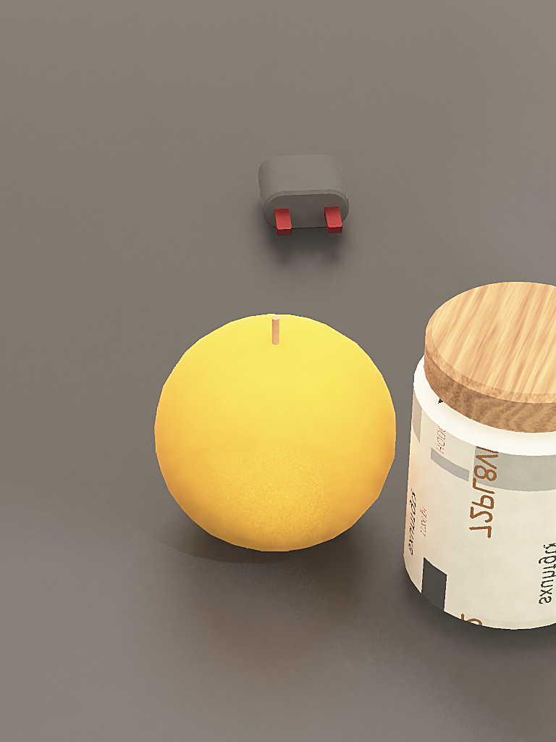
the plug at (303, 193) further than 1.4 m from cam
(yes/no) No.
am i right that pixel (334, 499) is further from camera than pixel (145, 417)
(yes/no) No.
What depth does the camera see pixel (346, 357) at (m)? 0.604 m.
